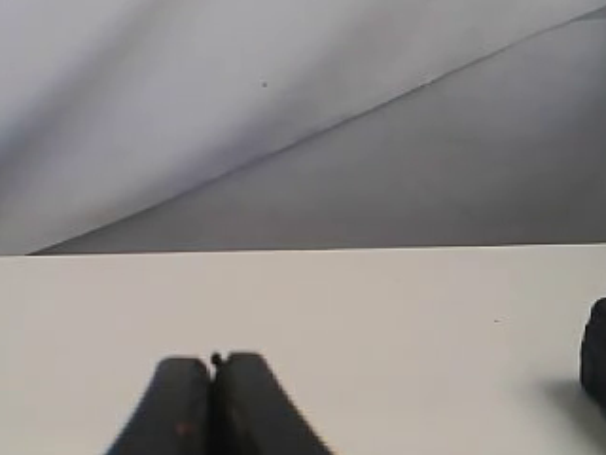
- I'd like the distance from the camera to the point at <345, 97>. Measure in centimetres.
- 97.5 cm
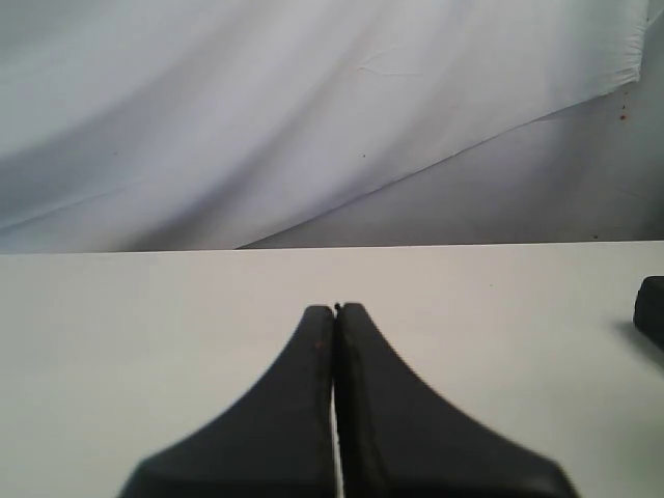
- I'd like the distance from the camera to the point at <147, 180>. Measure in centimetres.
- 85.6 cm
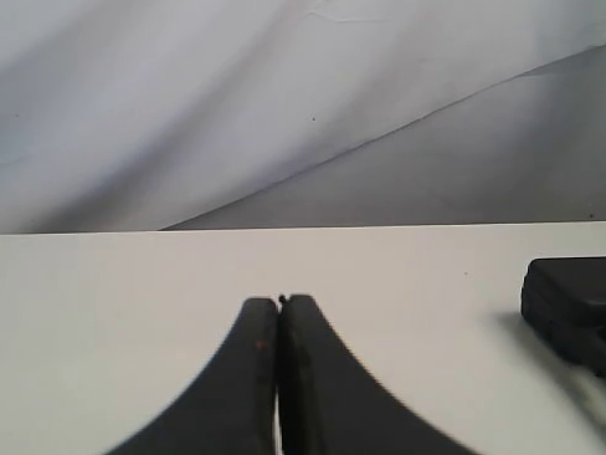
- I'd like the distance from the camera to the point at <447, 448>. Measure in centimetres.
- 6.9 cm
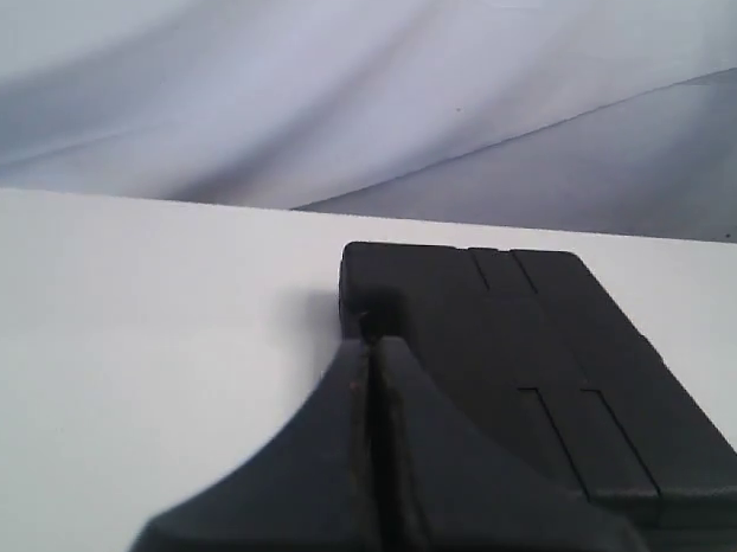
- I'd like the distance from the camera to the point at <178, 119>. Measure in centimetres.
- 80.9 cm
